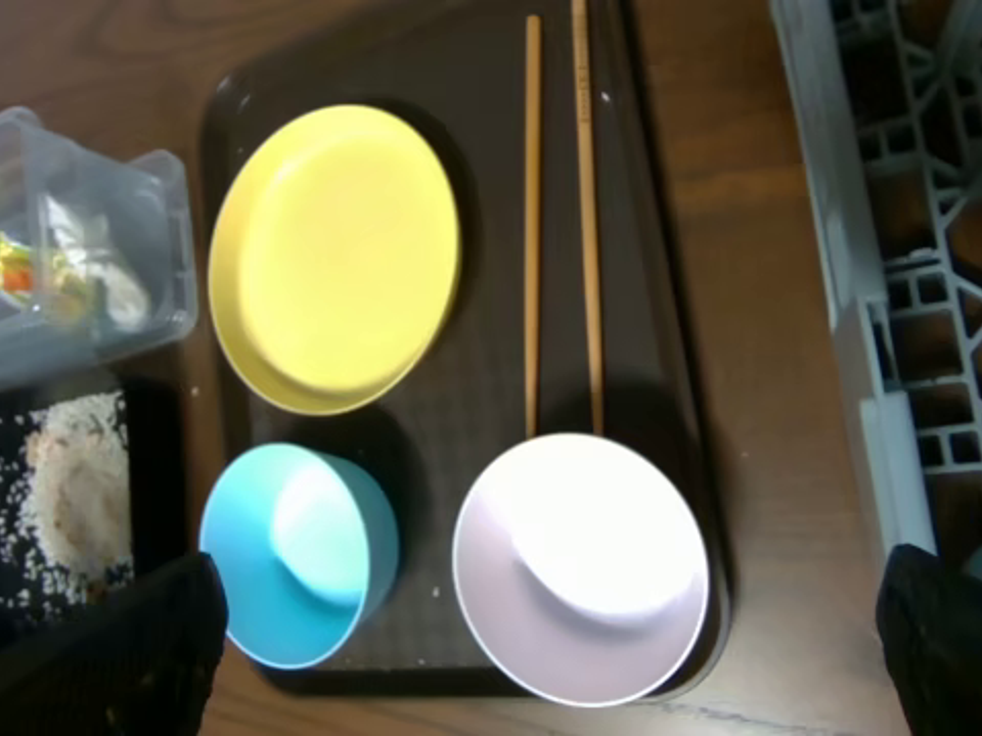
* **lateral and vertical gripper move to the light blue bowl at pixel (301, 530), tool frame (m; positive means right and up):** [-0.148, -0.191]
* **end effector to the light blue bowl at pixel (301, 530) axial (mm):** 256
